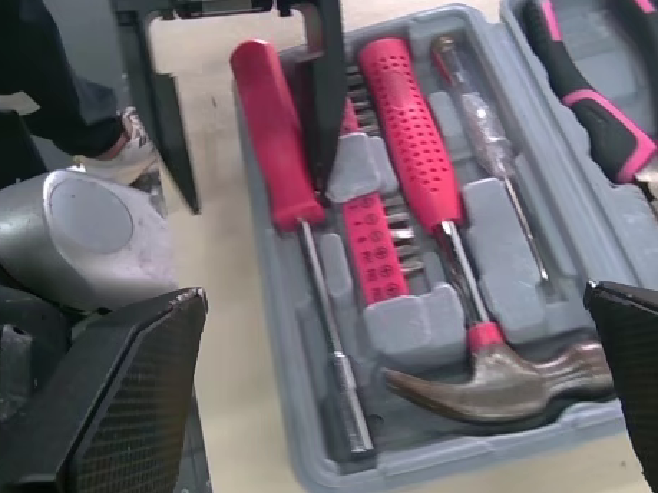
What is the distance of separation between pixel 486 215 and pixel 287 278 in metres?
0.08

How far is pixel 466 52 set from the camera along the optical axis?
0.823 feet

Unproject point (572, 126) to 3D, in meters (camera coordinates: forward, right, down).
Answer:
(0.220, 0.097, -0.048)

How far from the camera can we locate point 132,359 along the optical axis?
69 mm

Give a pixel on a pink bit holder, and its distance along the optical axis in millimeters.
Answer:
[370,252], 211 millimeters

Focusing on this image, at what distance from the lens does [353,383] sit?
19.3 cm

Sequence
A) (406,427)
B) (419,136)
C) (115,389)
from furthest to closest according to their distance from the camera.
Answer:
(419,136), (406,427), (115,389)

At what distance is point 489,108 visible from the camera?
234 millimetres

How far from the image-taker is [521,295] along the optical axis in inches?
7.67

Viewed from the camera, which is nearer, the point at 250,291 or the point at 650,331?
the point at 650,331

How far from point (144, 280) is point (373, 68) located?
21.0cm

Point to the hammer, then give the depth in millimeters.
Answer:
(433,188), 217 millimeters

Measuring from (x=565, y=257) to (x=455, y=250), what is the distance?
3.9 centimetres

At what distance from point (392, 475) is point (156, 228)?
10.90 inches

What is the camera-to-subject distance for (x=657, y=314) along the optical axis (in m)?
0.08

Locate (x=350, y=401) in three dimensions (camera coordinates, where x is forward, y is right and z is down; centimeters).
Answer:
(19.1, 0.7, 5.3)

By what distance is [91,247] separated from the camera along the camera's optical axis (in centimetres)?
34.8

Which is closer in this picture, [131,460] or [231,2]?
[131,460]

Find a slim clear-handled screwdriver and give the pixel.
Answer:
(476, 109)

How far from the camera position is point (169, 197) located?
258mm
